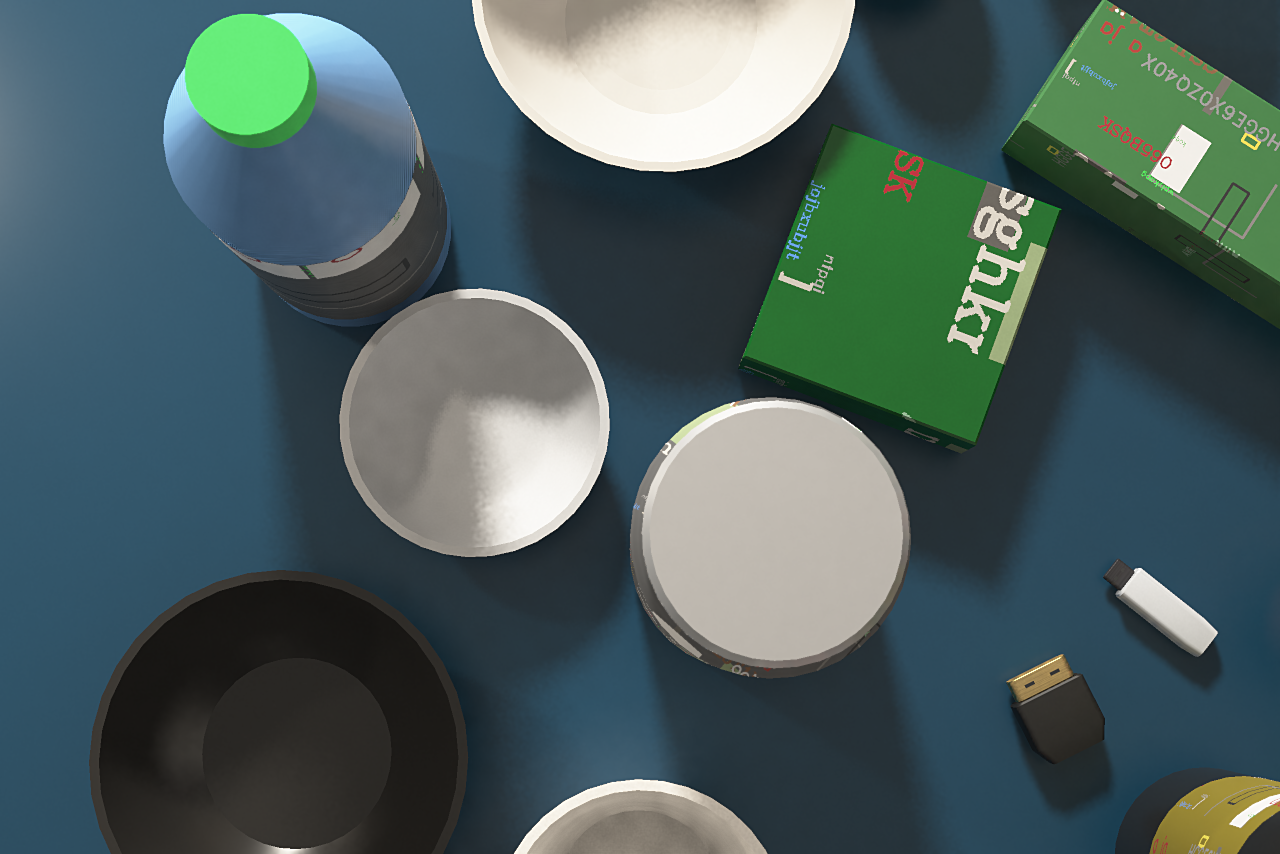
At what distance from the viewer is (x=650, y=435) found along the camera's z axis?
0.639 m

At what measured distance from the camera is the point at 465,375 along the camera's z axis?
0.637 metres

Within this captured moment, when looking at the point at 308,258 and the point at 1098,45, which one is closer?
the point at 308,258

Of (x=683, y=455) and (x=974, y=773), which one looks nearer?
(x=683, y=455)

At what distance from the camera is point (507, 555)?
0.635 meters

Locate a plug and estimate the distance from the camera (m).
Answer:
(1161,608), 0.626 m

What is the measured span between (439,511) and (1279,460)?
27.8cm

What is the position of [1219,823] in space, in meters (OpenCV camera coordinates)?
(0.162, 0.111, 0.541)

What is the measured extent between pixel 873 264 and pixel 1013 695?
14.7 cm

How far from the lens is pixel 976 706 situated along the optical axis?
0.631 metres

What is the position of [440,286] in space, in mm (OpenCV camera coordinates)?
(-67, -47, 644)

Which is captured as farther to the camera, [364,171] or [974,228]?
[974,228]

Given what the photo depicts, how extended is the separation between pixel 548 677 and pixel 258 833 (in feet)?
0.346

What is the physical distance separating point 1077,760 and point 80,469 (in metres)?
0.341

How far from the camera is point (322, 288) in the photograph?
0.571 m

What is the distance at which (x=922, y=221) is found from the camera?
618 millimetres

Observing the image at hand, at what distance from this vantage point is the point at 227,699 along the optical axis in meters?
0.625

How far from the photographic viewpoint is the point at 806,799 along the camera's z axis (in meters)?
0.627
